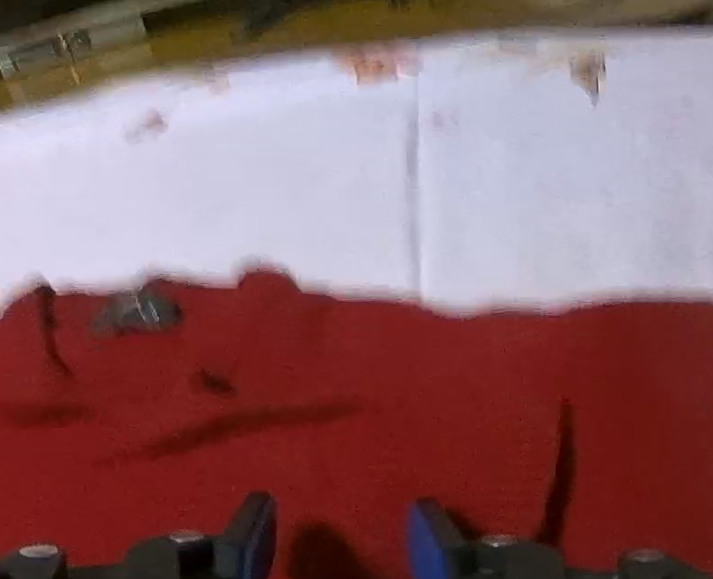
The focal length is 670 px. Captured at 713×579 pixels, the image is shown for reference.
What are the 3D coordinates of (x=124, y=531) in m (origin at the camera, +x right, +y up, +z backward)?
(-0.067, -0.069, -0.176)

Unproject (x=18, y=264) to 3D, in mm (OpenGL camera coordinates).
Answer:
(-191, 17, -348)

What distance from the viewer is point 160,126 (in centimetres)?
46.0

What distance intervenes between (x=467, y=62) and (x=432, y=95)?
0.06 meters

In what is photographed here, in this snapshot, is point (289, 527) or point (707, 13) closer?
point (289, 527)

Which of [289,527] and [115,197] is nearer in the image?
[289,527]

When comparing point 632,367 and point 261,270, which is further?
point 261,270

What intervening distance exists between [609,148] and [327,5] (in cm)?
68.3

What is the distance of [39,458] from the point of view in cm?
20.0

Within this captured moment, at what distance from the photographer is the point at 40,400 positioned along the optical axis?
22.5cm

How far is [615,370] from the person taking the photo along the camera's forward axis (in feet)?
0.62

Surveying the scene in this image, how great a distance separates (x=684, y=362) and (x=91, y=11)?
3.299 ft

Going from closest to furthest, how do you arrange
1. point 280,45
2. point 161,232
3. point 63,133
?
point 161,232, point 63,133, point 280,45

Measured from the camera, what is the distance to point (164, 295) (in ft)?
0.94

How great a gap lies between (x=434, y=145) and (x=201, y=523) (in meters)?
0.26

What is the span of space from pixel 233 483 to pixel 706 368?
147 mm

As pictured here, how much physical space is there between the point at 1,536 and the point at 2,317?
0.14m

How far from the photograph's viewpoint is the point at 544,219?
0.30 m

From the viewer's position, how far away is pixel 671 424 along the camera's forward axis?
17.5 centimetres

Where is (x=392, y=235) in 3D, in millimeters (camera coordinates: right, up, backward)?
(17, 25, -314)

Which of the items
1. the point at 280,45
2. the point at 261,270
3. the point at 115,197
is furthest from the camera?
the point at 280,45

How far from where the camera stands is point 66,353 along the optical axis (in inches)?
10.58

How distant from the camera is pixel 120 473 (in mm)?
191
